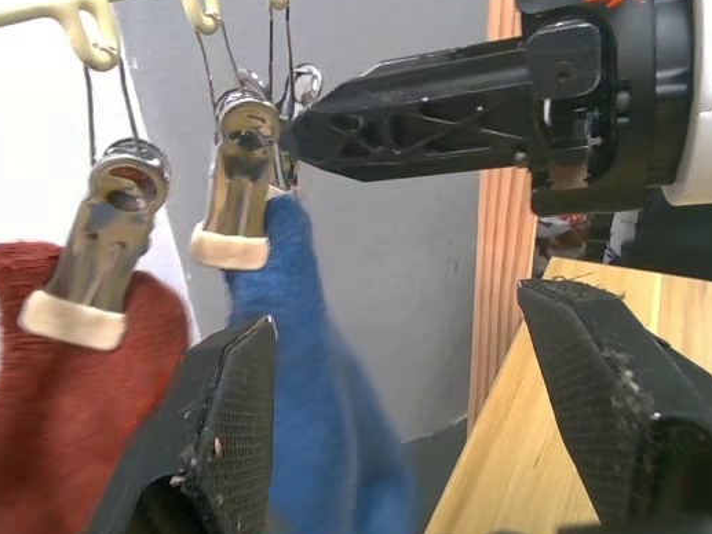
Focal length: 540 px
Question: depth of the surface at (x=697, y=150)
Measure in centimeters. Digits only.
Answer: 11.5

Question: the camera and the surface at (x=514, y=489) more than 20 cm apart? True or false?
Answer: true

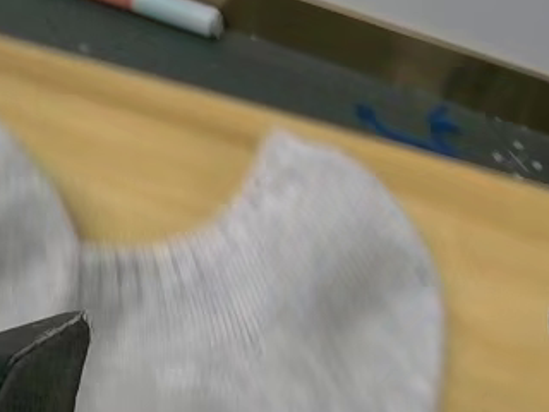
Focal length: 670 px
Question: depth of the surface at (x=24, y=381)
Measure in centimeters. Digits only.
Answer: 7.7

Question: the camera and the surface at (x=79, y=162) more than 40 cm apart? True or false?
Answer: false

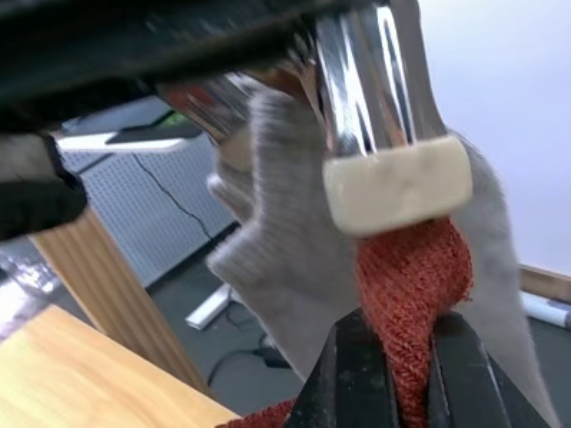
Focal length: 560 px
Question: depth of the surface at (x=65, y=82)
Measure in centimeters. Digits only.
Answer: 7.8

Question: the camera and the surface at (x=35, y=182) more than 20 cm apart? True or false?
Answer: false

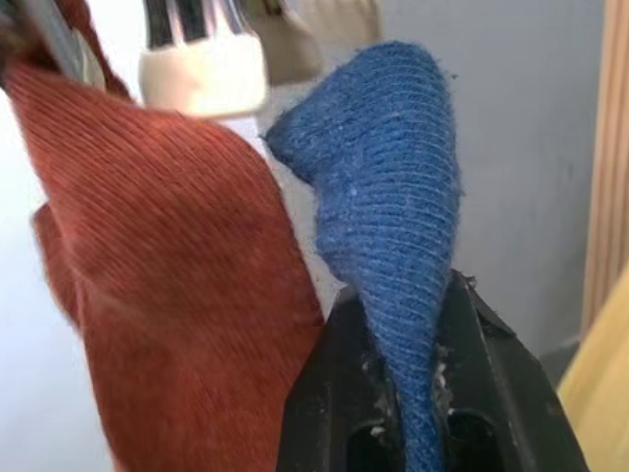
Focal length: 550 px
Question: depth of the surface at (x=207, y=208)
Measure in centimeters. Digits only.
Answer: 8.3

Question: the camera and the surface at (x=610, y=240) more than 73 cm apart? True or false?
Answer: false

